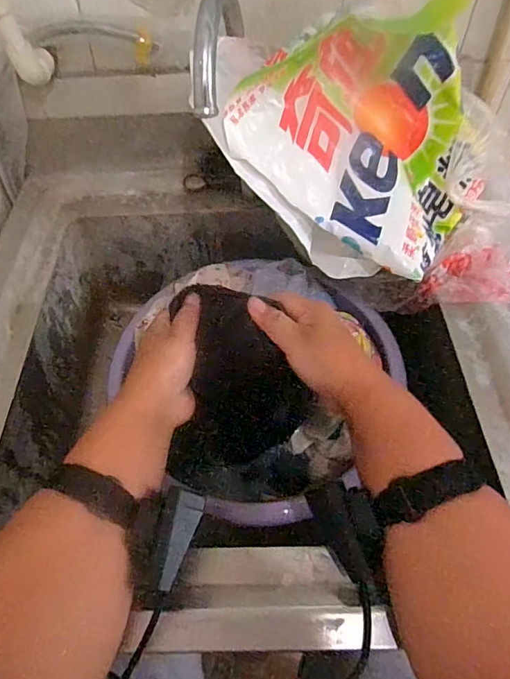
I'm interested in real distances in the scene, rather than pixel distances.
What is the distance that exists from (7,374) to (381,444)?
14.40 inches

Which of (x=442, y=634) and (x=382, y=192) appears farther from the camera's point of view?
(x=382, y=192)

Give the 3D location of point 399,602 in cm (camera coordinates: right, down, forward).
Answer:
(9.8, 17.8, 33.1)

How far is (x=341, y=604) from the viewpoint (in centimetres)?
35.5

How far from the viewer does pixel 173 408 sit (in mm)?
399

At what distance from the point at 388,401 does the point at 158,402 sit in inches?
7.17

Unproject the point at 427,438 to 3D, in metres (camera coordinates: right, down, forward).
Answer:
(0.121, 0.069, 0.335)

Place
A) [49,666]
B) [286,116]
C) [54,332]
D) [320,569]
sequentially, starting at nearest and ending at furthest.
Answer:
[49,666] < [320,569] < [286,116] < [54,332]

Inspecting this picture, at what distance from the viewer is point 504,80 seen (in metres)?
0.58

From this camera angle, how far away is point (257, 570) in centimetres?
37.5

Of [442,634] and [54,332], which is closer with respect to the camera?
[442,634]

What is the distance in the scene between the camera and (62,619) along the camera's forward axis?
0.32 meters

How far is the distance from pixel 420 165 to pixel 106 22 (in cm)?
40.2

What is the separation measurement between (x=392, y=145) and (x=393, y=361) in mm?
246

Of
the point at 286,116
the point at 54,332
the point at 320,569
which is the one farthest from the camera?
the point at 54,332

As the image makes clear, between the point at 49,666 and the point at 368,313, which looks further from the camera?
the point at 368,313

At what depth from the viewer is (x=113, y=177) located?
0.63m

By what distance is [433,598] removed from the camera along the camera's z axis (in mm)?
318

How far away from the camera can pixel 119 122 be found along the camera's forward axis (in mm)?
590

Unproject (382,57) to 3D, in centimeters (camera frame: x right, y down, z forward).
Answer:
(13.3, -29.4, 47.5)

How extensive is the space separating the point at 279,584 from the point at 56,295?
0.41 m

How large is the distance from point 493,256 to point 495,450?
8.36 inches

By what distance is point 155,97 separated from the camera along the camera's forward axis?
0.57 m
